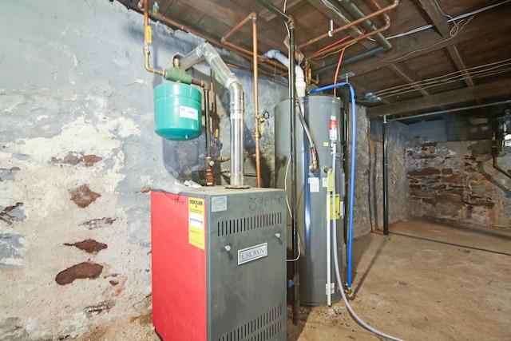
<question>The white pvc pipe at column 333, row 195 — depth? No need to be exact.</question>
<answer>194 centimetres from the camera.</answer>
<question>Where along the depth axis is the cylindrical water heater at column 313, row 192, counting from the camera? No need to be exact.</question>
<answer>It's roughly 193 centimetres from the lens.</answer>
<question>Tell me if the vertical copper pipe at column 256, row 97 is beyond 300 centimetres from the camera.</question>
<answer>no</answer>
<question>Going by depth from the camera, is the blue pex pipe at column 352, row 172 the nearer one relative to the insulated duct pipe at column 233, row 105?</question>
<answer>no</answer>
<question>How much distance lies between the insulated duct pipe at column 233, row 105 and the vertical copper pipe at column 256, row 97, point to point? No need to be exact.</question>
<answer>Approximately 25 centimetres.</answer>
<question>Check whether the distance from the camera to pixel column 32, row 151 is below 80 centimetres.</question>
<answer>no</answer>
